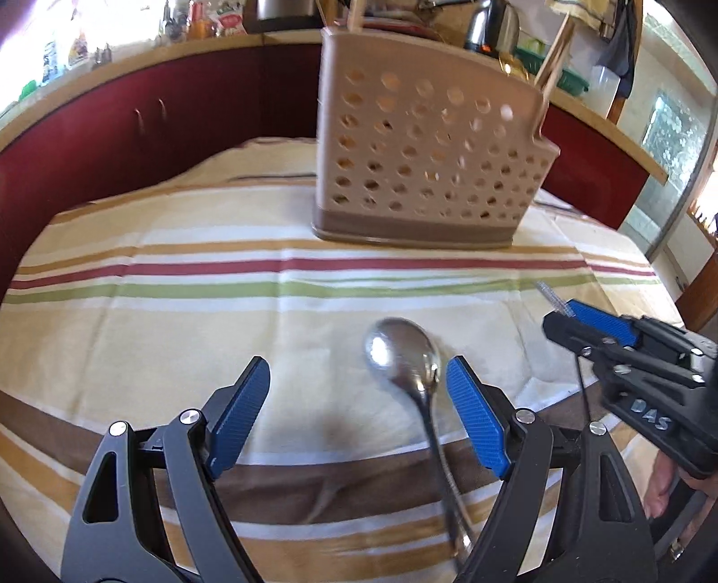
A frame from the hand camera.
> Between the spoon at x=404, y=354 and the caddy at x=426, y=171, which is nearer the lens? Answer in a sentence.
The nearer one is the spoon.
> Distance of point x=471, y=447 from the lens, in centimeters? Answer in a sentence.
I'd say 11.8 cm.
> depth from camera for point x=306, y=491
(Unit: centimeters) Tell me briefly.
Estimated at 9.8 cm.
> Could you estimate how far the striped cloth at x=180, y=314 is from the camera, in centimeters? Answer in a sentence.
I'd estimate 14.5 cm.
